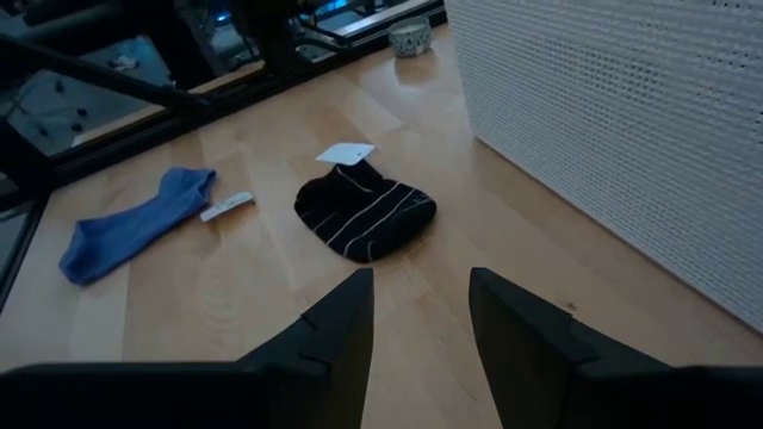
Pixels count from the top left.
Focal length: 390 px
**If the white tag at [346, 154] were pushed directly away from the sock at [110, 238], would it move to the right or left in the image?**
right

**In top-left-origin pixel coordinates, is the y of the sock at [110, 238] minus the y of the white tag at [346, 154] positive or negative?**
positive

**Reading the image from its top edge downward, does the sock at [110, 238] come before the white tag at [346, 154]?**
no

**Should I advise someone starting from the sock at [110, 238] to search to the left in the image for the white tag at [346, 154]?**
no

